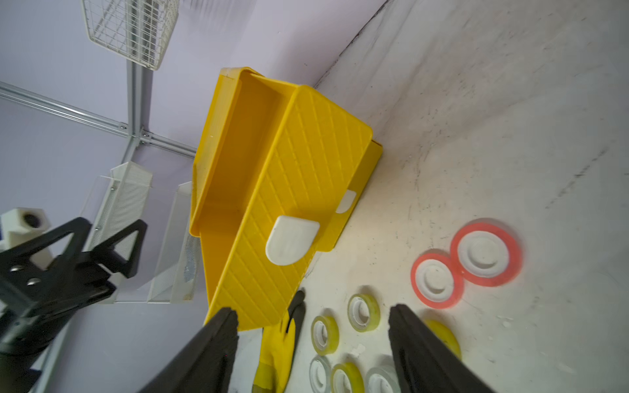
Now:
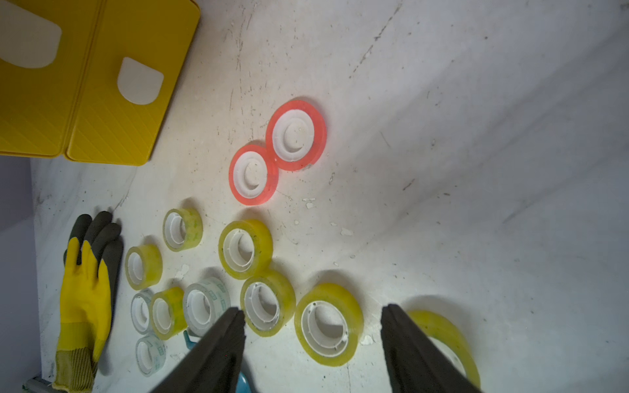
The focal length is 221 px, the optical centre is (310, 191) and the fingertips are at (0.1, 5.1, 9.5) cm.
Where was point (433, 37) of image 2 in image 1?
out of view
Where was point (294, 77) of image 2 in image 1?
[477, 201]
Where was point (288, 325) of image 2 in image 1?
out of view
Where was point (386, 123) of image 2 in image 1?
[607, 258]
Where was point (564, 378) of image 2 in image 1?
out of view
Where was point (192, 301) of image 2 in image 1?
[373, 384]
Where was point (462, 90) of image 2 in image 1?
out of view
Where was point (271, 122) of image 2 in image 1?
[455, 237]
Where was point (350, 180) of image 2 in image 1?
[563, 310]
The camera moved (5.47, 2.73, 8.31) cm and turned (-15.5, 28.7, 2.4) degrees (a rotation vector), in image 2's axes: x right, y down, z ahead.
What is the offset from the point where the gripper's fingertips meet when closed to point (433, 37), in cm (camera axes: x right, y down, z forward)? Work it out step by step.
Match in image 1: out of view, so can't triangulate
Depth by eye ~ 14.3 cm
Right of the camera ~ 8.0 cm
Down from the camera ~ -9.3 cm
Offset = (right, down, depth) - fingertips = (8.0, -9.3, 14.3) - (0.1, 5.1, 9.5) = (7.9, -14.4, 4.8) cm
If I closed now, would that point be between the fingertips? no
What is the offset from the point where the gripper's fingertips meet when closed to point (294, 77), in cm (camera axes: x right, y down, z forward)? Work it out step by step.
Match in image 1: (477, 201)
Lens distortion: small, but non-square pixels can throw off triangulation
Depth by eye ~ 19.0 cm
Right of the camera ~ -1.4 cm
Down from the camera ~ -9.1 cm
Offset = (right, down, depth) - fingertips = (-1.4, -9.1, 19.0) - (0.1, 5.1, 9.5) = (-1.5, -14.2, 9.5) cm
If I closed now, would that point be between the fingertips? no
